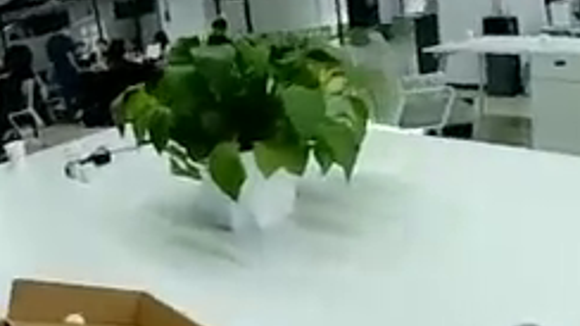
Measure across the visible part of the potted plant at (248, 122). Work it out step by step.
Actual span ≈ 27.6 cm
Edges: (191, 178), (329, 46)
Span in pixels = √((329 − 191)² + (178 − 46)²) = 191 px
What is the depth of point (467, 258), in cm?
57.4
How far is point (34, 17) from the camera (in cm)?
564.9
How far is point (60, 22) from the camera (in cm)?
574.6
